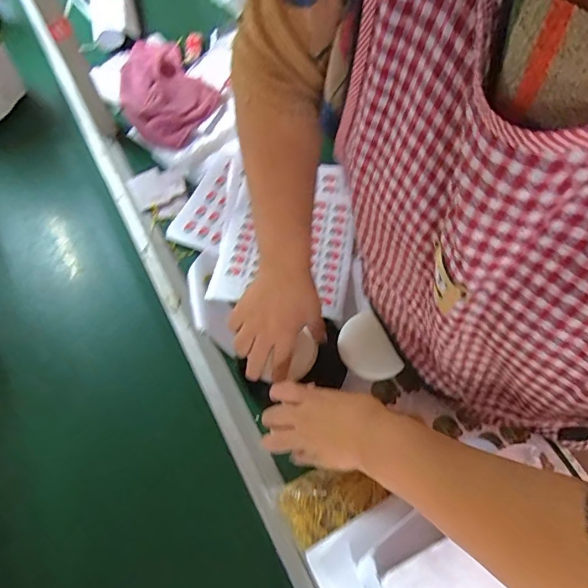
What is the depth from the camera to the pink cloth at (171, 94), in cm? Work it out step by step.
Edge pixels: (129, 53), (196, 129)
Actual span parallel to the image plane ≈ 17.5 cm
Apparent span = √((196 - 129)² + (129 - 53)²) = 101 px
Focal length ≈ 420 px
Distance from the camera = focal length · actual span / apparent span = 420 · 17.5 / 101 = 72.8 cm
